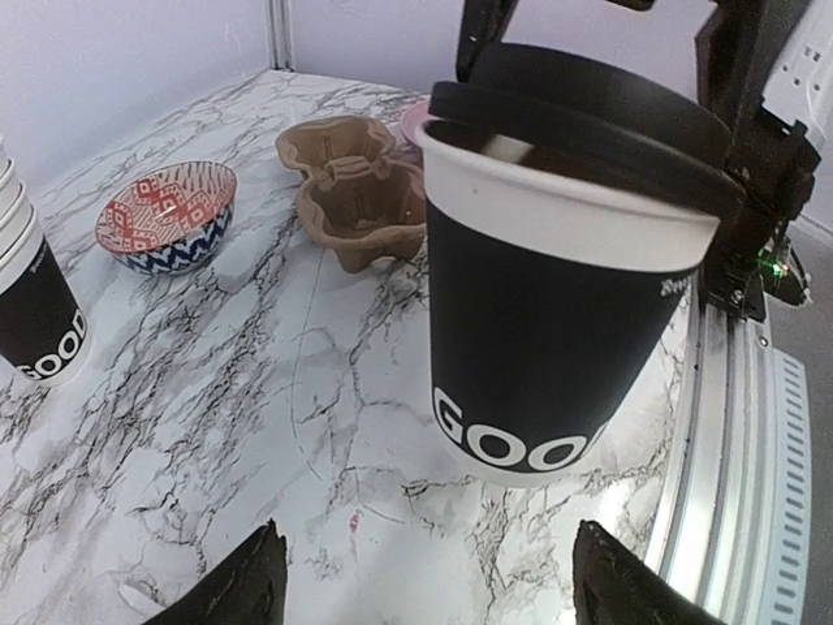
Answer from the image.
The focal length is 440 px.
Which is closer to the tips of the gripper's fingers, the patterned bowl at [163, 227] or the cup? cup
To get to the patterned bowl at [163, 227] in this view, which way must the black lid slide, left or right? left
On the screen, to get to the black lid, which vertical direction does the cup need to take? up
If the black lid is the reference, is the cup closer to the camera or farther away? farther
